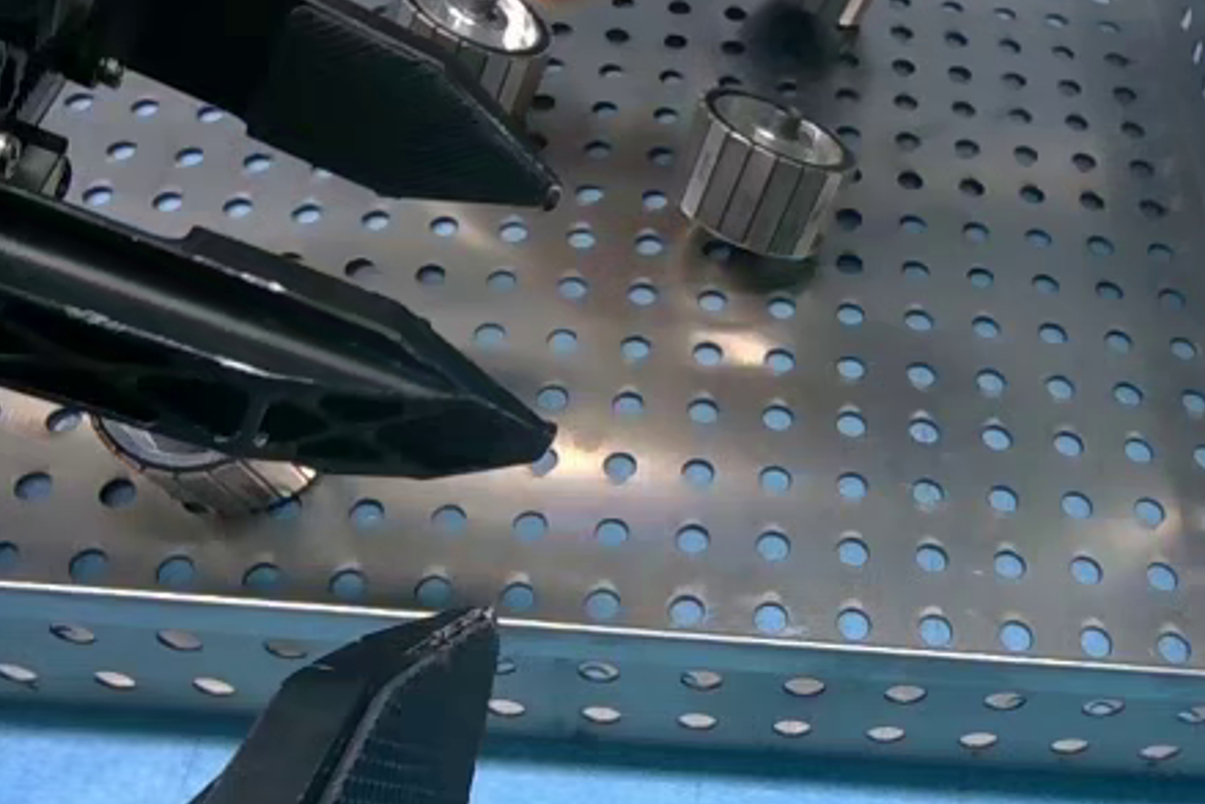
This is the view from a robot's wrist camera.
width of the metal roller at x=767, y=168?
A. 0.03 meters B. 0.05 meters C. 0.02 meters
A
